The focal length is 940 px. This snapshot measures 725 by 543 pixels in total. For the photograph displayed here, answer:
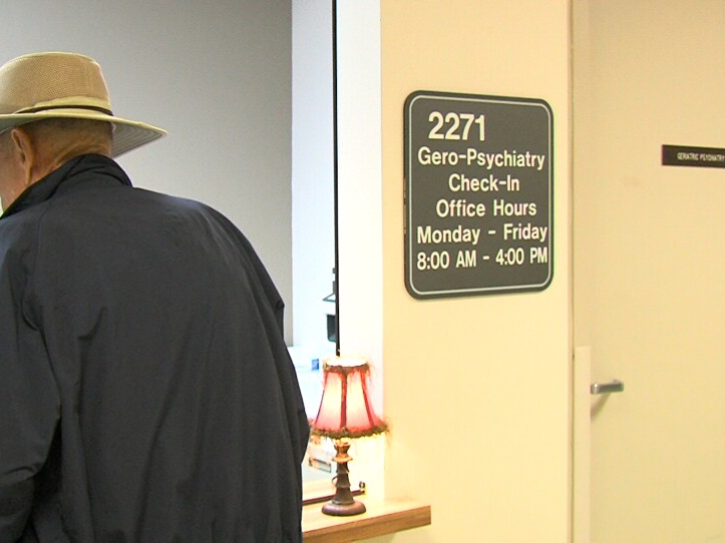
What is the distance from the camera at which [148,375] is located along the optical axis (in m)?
1.28

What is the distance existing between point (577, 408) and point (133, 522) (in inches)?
58.7

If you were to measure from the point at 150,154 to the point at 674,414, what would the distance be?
2363mm

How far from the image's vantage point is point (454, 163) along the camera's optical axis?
7.27ft

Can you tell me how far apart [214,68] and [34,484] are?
124 inches

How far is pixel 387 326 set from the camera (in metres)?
2.14

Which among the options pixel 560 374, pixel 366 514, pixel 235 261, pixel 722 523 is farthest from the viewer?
pixel 722 523

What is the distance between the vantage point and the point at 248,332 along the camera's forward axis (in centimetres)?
138

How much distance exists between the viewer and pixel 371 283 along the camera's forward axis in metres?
2.17

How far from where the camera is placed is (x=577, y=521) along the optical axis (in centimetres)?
248

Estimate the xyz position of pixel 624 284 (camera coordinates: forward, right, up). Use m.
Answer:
(2.64, 0.73, -0.04)

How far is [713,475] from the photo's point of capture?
284 centimetres

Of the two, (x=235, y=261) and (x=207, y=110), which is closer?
(x=235, y=261)

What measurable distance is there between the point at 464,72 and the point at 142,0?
2171 millimetres

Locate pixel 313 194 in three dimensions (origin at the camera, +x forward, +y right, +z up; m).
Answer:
(4.22, -0.22, 0.34)

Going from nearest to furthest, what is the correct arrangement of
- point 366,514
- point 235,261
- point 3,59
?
1. point 235,261
2. point 366,514
3. point 3,59

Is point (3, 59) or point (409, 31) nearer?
point (409, 31)

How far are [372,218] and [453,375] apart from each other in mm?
425

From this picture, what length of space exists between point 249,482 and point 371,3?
1.22 m

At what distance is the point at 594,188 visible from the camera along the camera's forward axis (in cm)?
255

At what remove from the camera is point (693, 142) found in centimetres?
277

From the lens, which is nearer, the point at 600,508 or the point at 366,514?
the point at 366,514

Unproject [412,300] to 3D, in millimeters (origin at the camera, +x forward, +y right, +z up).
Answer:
(2171, 116, -66)
